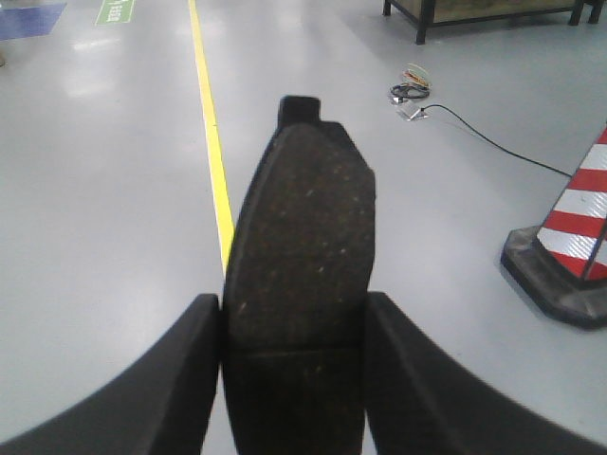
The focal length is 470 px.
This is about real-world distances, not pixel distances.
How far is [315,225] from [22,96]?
3018mm

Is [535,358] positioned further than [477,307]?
No

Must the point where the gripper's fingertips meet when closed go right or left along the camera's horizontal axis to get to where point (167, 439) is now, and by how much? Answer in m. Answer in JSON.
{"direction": "left", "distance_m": 0.017}

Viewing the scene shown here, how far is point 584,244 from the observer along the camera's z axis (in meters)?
1.216

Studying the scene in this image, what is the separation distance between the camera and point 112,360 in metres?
1.260

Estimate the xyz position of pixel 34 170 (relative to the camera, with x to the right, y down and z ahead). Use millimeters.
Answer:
(-1112, -156, 2026)

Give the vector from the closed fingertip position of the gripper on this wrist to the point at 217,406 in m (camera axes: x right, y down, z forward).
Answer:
(-0.185, 0.459, 1.029)

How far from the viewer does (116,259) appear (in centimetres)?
156.1

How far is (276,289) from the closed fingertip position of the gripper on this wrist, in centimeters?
1.5

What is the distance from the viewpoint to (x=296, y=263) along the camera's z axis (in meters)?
0.108

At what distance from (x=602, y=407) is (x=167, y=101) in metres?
2.200

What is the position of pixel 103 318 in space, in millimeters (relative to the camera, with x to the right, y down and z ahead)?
(-554, 327, 1375)

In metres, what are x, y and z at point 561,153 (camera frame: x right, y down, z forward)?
(1.064, -0.212, 1.878)

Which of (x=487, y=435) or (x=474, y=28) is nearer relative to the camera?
(x=487, y=435)

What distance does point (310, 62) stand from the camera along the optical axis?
2.713 meters

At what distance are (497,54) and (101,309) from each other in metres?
2.377

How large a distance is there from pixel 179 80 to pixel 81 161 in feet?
2.827

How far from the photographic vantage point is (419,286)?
1358 mm

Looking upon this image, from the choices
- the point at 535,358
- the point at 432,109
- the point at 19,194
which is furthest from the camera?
the point at 432,109

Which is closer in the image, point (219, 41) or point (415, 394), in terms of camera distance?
point (415, 394)

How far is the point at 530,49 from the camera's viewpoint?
2.648 meters

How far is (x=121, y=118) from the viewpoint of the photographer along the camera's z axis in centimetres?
235.9

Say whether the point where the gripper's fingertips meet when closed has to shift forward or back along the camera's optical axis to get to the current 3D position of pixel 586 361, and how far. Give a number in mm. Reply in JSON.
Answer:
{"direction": "forward", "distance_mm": 1041}

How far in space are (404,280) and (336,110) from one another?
1133 millimetres

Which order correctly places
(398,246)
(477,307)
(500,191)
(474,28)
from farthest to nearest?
(474,28), (500,191), (398,246), (477,307)

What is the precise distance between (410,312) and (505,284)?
0.304 metres

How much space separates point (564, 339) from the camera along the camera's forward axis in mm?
1216
